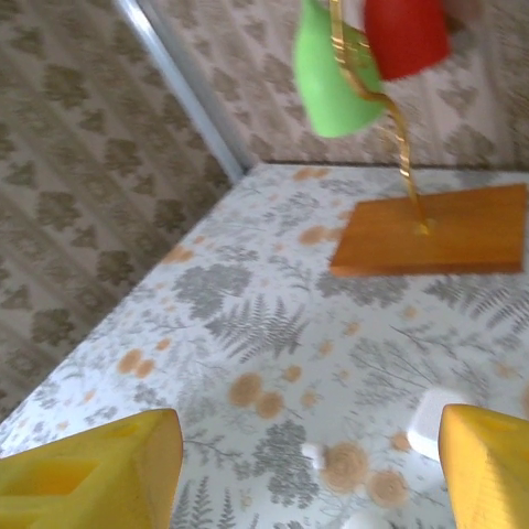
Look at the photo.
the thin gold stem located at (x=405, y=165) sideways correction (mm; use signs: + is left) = -106
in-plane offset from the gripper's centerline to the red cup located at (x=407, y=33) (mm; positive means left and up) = [-97, 98]
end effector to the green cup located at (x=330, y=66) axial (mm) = 360
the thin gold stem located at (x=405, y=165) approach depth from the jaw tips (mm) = 382
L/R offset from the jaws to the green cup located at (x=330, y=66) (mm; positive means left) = -24
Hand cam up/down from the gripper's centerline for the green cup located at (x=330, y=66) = up
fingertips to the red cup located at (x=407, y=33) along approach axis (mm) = 383
